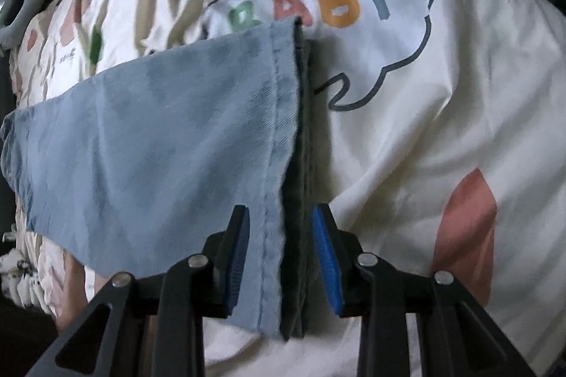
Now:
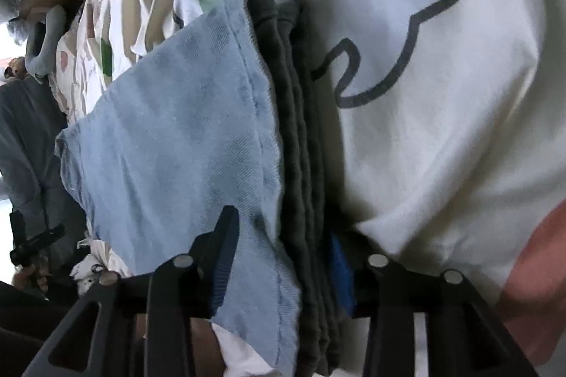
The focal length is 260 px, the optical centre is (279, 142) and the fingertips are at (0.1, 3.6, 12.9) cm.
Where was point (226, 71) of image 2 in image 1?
[248, 76]
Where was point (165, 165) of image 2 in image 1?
[160, 147]
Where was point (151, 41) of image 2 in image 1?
[172, 40]
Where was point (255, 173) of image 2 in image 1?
[263, 149]
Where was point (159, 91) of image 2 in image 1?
[172, 83]
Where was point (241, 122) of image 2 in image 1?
[258, 111]
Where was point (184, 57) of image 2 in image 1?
[211, 59]
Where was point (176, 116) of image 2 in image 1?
[184, 105]
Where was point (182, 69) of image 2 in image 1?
[205, 68]
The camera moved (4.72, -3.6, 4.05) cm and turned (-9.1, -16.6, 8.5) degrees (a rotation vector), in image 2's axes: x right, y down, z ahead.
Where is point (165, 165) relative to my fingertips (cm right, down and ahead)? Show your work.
Same point in image 1: (160, 147)
Lens distortion: small
Without the rotation = (160, 147) rotated by (9.1, 16.6, -8.5) degrees = (241, 118)
Shift in x = 241 - 165 = 76 px
Pixels from centre = 241 - 279 = -38 px
Depth = (focal length * move right - pixels from centre * move ahead) / shift = (260 * 4.72 - (-38) * 4.05) / 76 = (1227.2 - (-153.9)) / 76 = 1381.1 / 76 = 18.2 cm
Right of the camera ≈ -8.5 cm
Down from the camera ≈ 1.7 cm
Offset = (right, down, depth) - fingertips = (-8.5, 1.7, 18.2) - (0.1, 3.6, 12.9) = (-8.6, -1.9, 5.3) cm
Would closing now pinch that exact spot? no
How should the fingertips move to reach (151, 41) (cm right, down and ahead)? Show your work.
Same point in image 1: (172, 40)
Lens distortion: significant, but it mostly cancels in the depth
Without the rotation = (172, 40) rotated by (9.1, 16.6, -8.5) degrees = (232, 11)
Shift in x = 232 - 151 = 81 px
Pixels from centre = 232 - 279 = -47 px
Depth = (focal length * move right - pixels from centre * move ahead) / shift = (260 * 4.72 - (-47) * 4.05) / 81 = (1227.2 - (-190.35)) / 81 = 1417.55 / 81 = 17.5 cm
Right of the camera ≈ -10.0 cm
Down from the camera ≈ -7.9 cm
Offset = (right, down, depth) - fingertips = (-10.0, -7.9, 17.5) - (0.1, 3.6, 12.9) = (-10.1, -11.5, 4.6) cm
Would closing now pinch that exact spot? no
